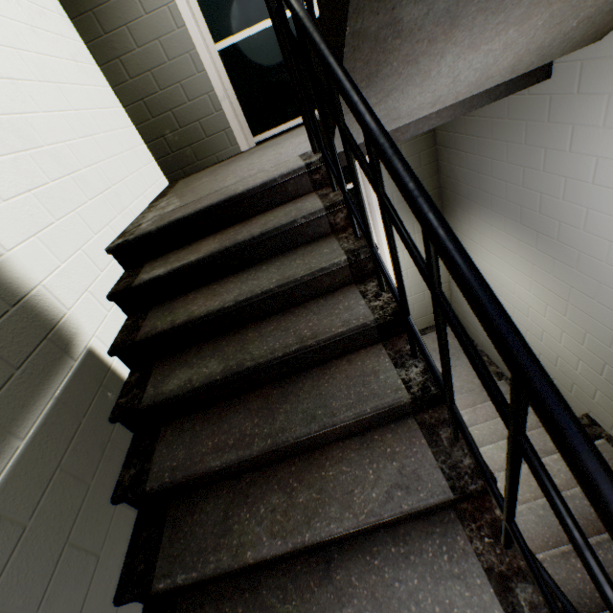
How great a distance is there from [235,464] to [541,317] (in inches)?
120

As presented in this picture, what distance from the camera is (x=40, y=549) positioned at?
102cm

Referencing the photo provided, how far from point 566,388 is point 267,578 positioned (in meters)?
3.19

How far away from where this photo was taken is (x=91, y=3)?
8.42 ft

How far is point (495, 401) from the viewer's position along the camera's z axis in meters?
0.65

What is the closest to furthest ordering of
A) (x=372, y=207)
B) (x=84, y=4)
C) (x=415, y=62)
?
(x=415, y=62) < (x=84, y=4) < (x=372, y=207)

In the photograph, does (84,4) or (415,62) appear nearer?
(415,62)

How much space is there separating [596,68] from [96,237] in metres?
3.01

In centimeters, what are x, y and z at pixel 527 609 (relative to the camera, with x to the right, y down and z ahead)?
(67, 92, 93)

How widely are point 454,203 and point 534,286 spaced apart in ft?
4.57

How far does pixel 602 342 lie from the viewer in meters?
2.33

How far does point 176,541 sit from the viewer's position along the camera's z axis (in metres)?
1.27

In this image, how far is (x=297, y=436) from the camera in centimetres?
125

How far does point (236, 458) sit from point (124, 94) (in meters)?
3.44

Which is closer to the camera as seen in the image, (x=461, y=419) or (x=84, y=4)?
(x=461, y=419)

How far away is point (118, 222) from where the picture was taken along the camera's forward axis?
7.11 ft

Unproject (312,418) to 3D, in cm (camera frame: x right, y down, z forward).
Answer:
(3, 47, 129)

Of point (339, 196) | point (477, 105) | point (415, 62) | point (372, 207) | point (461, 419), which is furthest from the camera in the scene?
point (372, 207)

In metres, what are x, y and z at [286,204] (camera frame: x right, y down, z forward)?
(-0.12, -0.64, 1.91)

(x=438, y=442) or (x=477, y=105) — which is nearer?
(x=438, y=442)

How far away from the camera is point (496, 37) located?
1.19 metres

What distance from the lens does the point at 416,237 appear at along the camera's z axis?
422cm

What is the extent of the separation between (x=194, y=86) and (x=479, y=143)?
2755 mm
